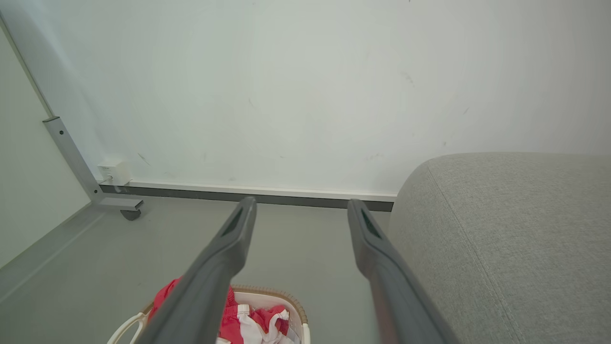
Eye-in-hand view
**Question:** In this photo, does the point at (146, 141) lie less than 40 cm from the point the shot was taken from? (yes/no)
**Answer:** No

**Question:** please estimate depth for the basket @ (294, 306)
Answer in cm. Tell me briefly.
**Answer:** Looking through the camera, the basket @ (294, 306) is about 40.4 cm away.

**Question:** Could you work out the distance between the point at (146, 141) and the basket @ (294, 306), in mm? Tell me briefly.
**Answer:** The 3D distance between the point at (146, 141) and the basket @ (294, 306) comes to 794 mm.

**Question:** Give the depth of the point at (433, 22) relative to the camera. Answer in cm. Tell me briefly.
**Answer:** In camera coordinates, the point at (433, 22) has a depth of 50.6 cm.

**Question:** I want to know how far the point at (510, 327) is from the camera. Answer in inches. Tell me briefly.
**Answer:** The range from the camera to the point at (510, 327) is 7.6 in.

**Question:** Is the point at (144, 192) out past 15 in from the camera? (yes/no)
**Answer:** Yes

